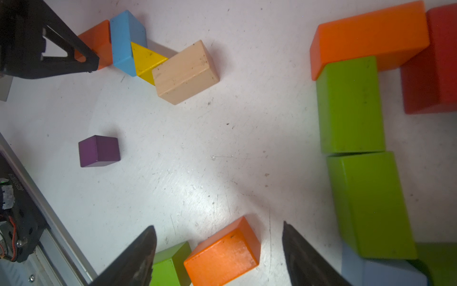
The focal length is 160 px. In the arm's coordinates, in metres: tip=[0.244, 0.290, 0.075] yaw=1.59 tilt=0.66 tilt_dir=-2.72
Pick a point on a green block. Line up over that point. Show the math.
Green block: pixel (168, 264)
Where the gripper would land: (241, 206)
Error right in the image ≈ -0.063 m
Error up in the image ≈ -0.045 m
Image right, in the arm's axes = (cos(yaw), sin(yaw)) = (cos(1.59), sin(1.59)) = (-0.019, 1.000)
Image up, in the arm's axes = (-sin(yaw), cos(yaw)) = (-1.000, -0.019)
Move = error right · image right + error up · image up = -0.063 · (-0.019, 1.000) + (-0.045) · (-1.000, -0.019) = (0.046, -0.062) m
Goal = tip + move = (0.244, 0.290) + (0.046, -0.062) = (0.290, 0.228) m
Distance to move = √(0.046² + (-0.062)²) = 0.077 m
Lined up before the move (within 0.02 m)? 0.077 ≥ 0.02, so no
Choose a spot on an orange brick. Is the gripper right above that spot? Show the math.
Orange brick: pixel (368, 34)
Where the gripper would land: (241, 206)
Error right in the image ≈ 0.097 m
Error up in the image ≈ 0.124 m
Image right, in the arm's axes = (cos(yaw), sin(yaw)) = (cos(1.59), sin(1.59)) = (-0.019, 1.000)
Image up, in the arm's axes = (-sin(yaw), cos(yaw)) = (-1.000, -0.019)
Move = error right · image right + error up · image up = 0.097 · (-0.019, 1.000) + 0.124 · (-1.000, -0.019) = (-0.126, 0.095) m
Goal = tip + move = (0.244, 0.290) + (-0.126, 0.095) = (0.118, 0.385) m
Distance to move = √((-0.126)² + 0.095²) = 0.158 m
Lined up (within 0.02 m)? 0.158 ≥ 0.02, so no
